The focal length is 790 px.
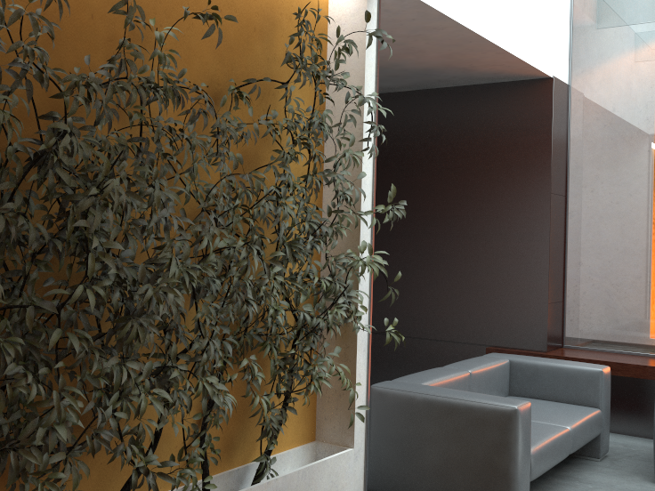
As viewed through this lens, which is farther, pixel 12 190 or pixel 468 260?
pixel 468 260

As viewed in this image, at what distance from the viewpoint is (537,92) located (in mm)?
7016

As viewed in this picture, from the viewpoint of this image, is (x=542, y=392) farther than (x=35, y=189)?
Yes

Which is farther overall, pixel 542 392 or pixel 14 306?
pixel 542 392

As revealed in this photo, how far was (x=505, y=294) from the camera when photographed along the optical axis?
7.16 meters

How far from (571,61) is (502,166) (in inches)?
47.2

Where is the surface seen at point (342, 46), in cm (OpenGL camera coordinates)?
(7, 101, -398)

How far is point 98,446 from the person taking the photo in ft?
8.52

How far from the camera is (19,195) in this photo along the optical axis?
246cm

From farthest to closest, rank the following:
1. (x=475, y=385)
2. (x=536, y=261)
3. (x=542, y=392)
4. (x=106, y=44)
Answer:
(x=536, y=261), (x=542, y=392), (x=475, y=385), (x=106, y=44)

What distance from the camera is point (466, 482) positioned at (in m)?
4.41

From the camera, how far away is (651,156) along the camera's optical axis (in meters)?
6.96

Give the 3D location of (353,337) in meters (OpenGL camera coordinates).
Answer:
(0.14, -0.50, -4.30)

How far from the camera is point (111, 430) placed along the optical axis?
3.04 metres

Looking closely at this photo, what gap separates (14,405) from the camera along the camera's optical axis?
2603mm

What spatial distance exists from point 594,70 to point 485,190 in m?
1.46

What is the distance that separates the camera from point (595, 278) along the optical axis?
284 inches

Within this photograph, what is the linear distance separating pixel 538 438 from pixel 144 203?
3051 millimetres

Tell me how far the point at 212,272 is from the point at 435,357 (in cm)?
491

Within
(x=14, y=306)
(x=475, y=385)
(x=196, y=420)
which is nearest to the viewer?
(x=14, y=306)

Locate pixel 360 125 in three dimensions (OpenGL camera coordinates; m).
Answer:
(0.18, 0.65, -4.29)

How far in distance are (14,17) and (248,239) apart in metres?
1.83

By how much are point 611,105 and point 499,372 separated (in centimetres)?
281
